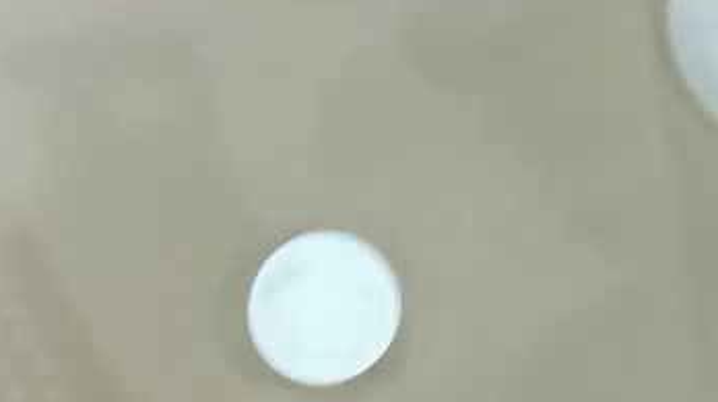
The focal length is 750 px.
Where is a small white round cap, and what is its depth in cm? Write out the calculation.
Location: (324, 308)
Edges: (324, 231), (324, 386)
Apparent size = 386 - 231 = 155 px
Physical size ≈ 5.6 cm
Distance from the camera = focal length * physical size / apparent size = 750 * 5.6 / 155 = 27.1 cm
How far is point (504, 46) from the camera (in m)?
0.30
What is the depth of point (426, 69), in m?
0.29
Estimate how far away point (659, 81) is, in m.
0.31
